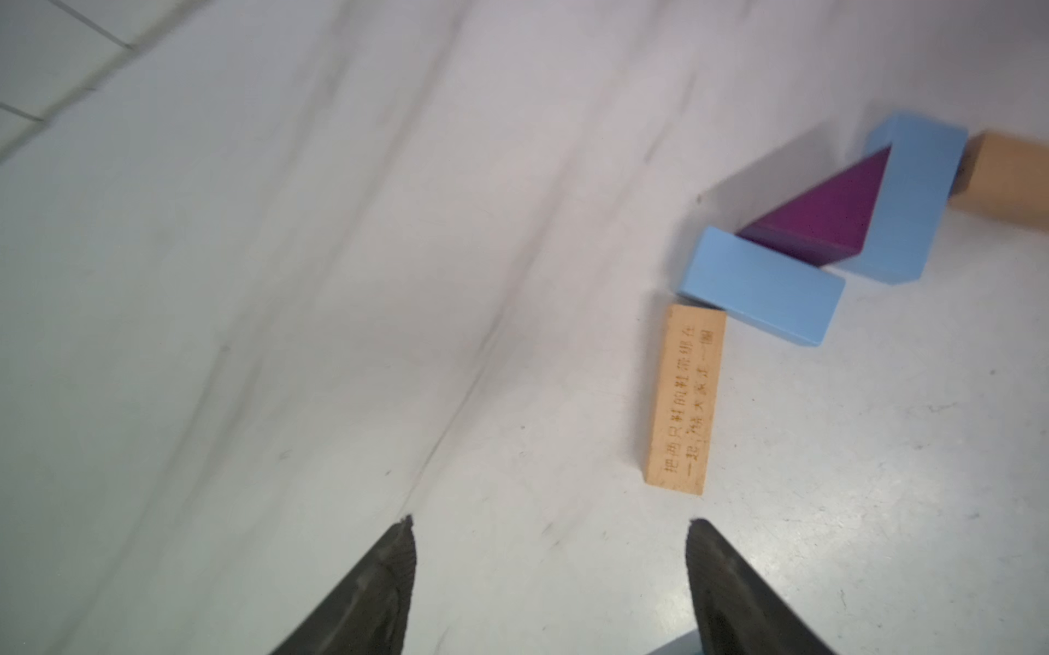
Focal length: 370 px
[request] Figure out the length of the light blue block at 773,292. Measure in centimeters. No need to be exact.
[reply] 6
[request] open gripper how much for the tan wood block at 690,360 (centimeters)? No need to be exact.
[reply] 2
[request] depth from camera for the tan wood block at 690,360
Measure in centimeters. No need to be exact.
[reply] 15
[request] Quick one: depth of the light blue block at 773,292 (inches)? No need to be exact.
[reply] 6
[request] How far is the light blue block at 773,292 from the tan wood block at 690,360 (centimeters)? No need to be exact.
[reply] 4
